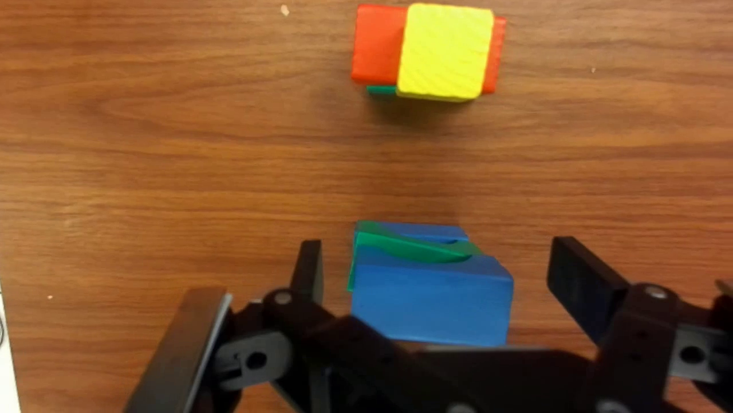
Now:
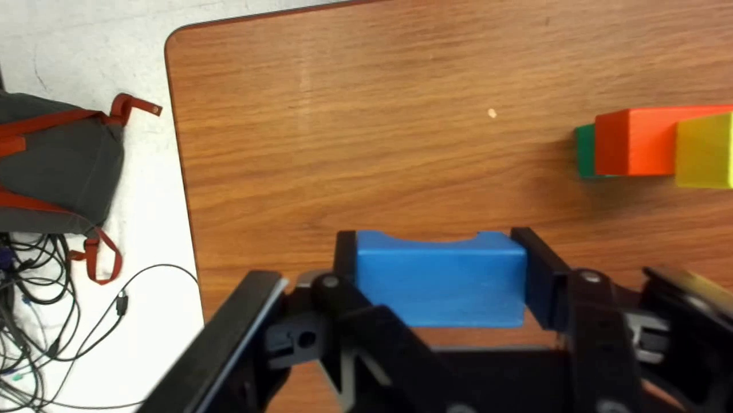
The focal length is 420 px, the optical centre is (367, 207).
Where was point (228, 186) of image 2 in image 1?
[4, 55]
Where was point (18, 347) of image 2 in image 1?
out of view
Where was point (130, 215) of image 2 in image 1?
hidden
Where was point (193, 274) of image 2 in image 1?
hidden
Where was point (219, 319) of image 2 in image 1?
on the gripper
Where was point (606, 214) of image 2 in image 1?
[392, 136]
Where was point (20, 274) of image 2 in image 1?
out of view
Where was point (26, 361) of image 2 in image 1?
out of view
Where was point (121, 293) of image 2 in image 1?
hidden
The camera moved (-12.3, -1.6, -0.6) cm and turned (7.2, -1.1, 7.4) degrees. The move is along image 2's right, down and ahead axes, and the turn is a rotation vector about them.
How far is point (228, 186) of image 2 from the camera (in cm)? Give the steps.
In image 1: (4, 55)
Lens distortion: small
Without the rotation = (4, 55) rotated by (-7.2, 1.1, -7.4) degrees = (16, 159)
Disparity in x = 16 − 228 = -212 px
Pixels from centre = 16 − 367 = -351 px
Depth = (focal length × move right − pixels from centre × move ahead) ÷ disparity = (420 × (-12.3) − (-351) × (-0.6)) ÷ (-212) = (-5166 − 210.6) ÷ (-212) = -5376.6 ÷ (-212) = 25.4 cm
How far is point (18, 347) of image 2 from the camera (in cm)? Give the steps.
In image 1: out of view, so can't triangulate
Depth by eye ≈ 107.2 cm
